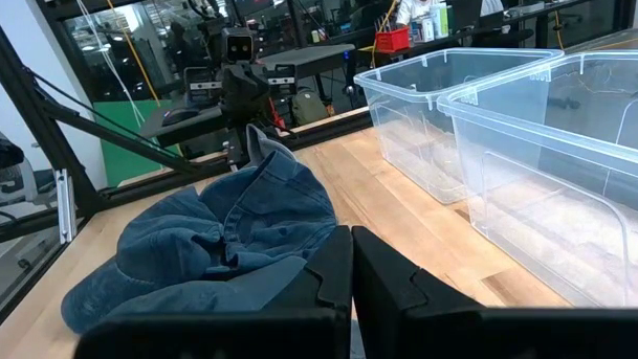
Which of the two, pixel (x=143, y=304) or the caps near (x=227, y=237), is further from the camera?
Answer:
the caps near (x=227, y=237)
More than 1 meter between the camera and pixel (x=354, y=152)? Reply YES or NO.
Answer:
NO
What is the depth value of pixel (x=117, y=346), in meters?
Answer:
approximately 0.035 meters
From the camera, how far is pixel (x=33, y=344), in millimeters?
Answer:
approximately 371 millimeters
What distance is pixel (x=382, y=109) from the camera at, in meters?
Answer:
approximately 0.490 meters
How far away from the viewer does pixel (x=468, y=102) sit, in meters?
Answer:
approximately 0.344 meters
